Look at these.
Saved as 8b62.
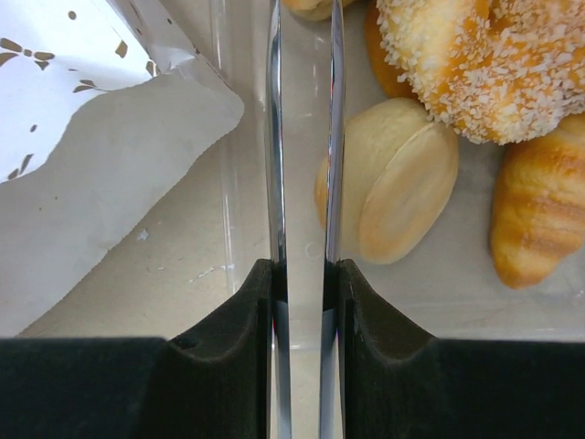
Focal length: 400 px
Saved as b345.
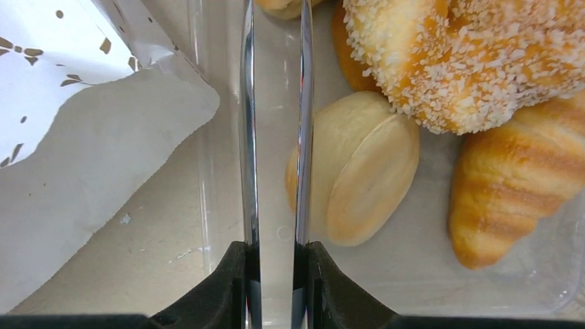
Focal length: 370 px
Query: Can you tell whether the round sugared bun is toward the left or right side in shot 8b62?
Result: right
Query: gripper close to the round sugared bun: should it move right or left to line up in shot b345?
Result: right
